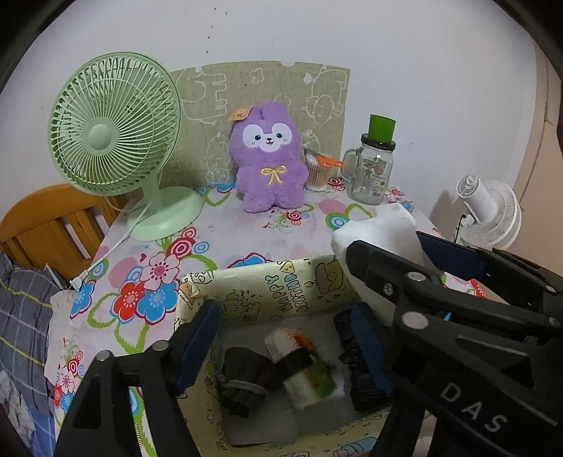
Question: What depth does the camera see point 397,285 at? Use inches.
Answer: Point 397,285 sits about 2.8 in away.

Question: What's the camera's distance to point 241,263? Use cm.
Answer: It's 31.1 cm away.

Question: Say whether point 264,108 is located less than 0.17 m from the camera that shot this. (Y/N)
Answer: N.

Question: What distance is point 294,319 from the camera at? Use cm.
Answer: Roughly 22.9 cm from the viewpoint.

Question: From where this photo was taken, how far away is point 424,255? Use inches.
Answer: Its depth is about 4.7 in.

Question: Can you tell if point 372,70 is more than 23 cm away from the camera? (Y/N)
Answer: Y.

